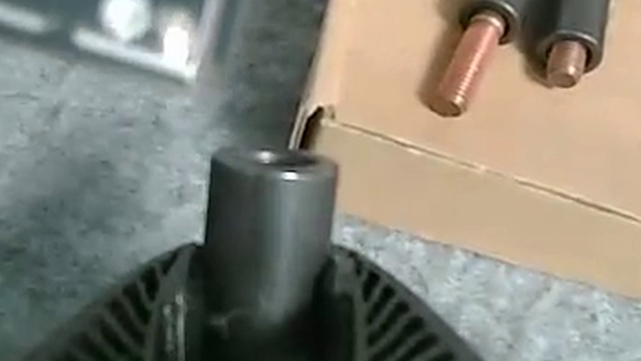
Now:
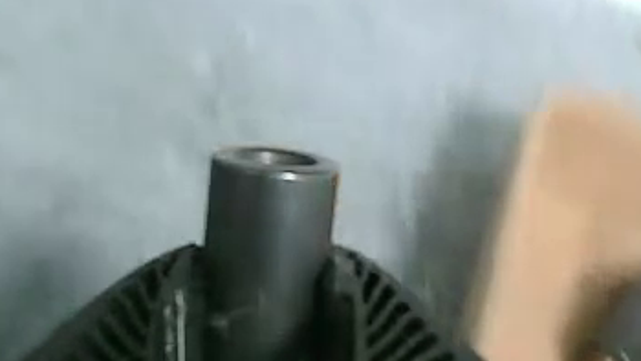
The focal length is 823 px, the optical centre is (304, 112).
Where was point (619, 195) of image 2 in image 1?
out of view
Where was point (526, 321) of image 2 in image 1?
out of view
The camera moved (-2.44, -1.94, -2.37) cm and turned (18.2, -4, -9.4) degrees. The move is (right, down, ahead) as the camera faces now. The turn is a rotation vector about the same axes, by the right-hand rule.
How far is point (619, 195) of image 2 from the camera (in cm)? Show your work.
Match in image 1: out of view, so can't triangulate
Depth ≈ 30.2 cm
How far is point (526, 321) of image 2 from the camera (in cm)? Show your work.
Match in image 1: out of view, so can't triangulate
Depth ≈ 26.1 cm
